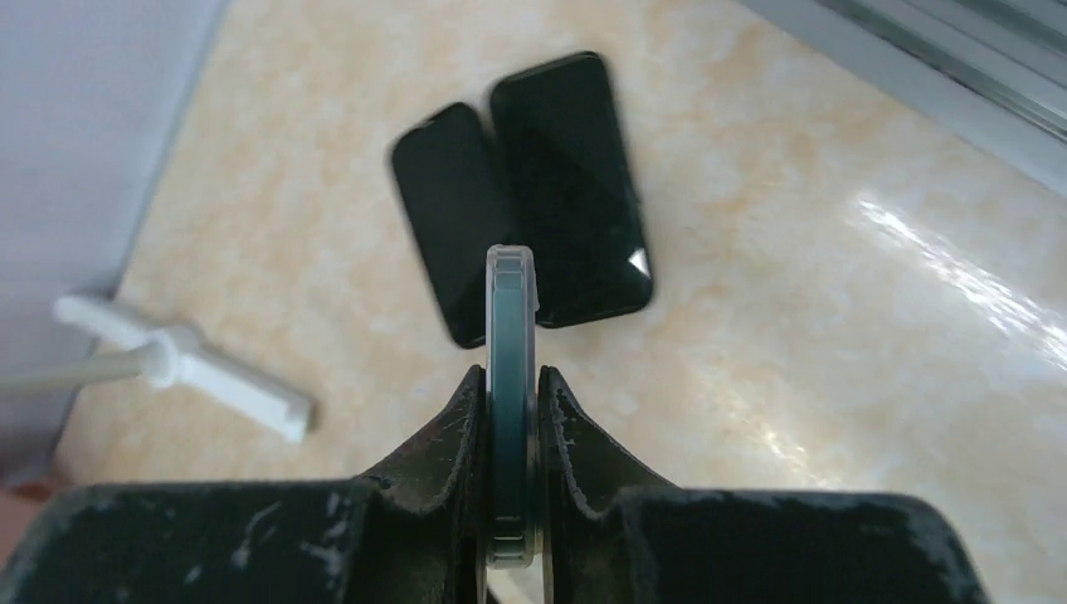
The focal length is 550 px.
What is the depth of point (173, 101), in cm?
50.4
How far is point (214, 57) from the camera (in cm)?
46.6
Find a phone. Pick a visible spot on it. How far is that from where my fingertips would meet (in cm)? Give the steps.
Where the fingertips would meet: pixel (519, 380), depth: about 14.9 cm
Phone: pixel (550, 101), depth: about 31.2 cm
Ahead = object depth - fingertip depth = 31.2 - 14.9 = 16.3 cm
Right of the fingertips: about 1.4 cm
Down from the fingertips: about -13.8 cm
Distance = sqrt(ahead^2 + right^2 + down^2) = sqrt(16.3^2 + 1.4^2 + (-13.8)^2) = 21.4 cm
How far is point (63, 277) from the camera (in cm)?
55.4
